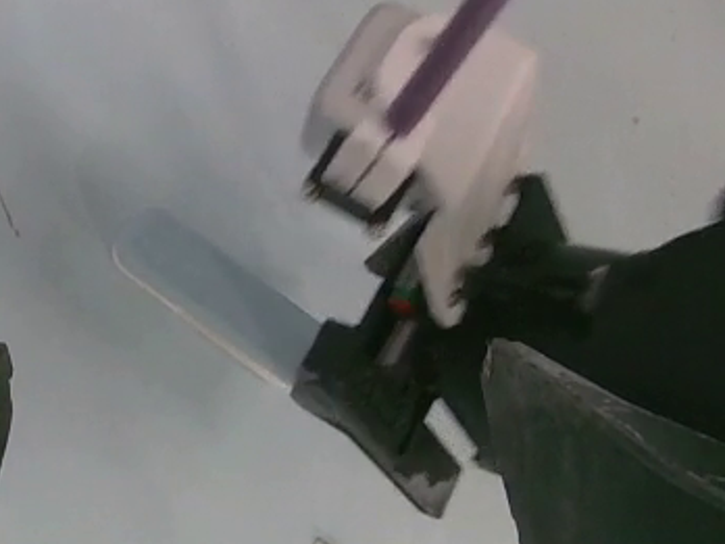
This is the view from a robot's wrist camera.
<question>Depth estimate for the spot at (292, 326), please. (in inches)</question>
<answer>14.3 inches</answer>
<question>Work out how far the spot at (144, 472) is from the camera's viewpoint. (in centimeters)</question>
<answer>35.5 centimeters</answer>
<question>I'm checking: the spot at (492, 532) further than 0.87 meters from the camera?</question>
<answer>no</answer>
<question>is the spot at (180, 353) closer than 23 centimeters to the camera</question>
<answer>no</answer>
